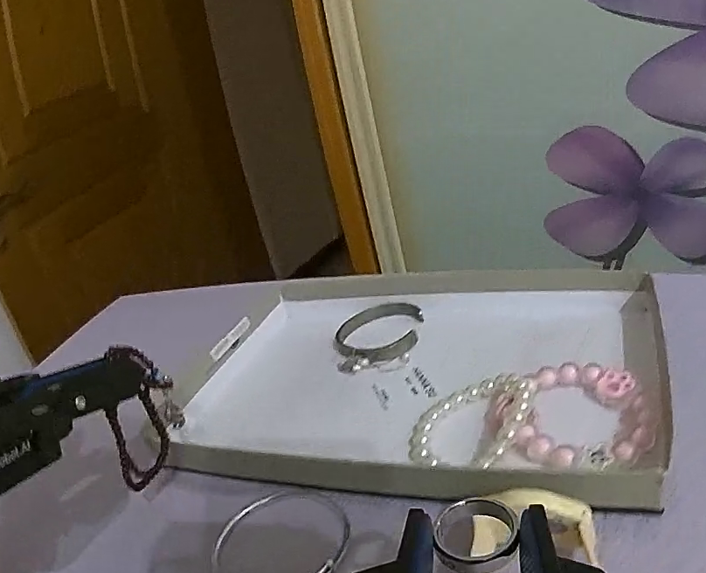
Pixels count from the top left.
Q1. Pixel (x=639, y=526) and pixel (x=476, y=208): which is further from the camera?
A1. pixel (x=476, y=208)

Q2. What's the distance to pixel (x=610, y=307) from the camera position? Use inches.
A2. 13.4

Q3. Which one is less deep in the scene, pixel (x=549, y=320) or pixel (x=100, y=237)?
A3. pixel (x=549, y=320)

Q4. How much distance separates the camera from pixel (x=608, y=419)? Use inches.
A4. 9.8

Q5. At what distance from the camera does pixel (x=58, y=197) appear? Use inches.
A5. 52.3

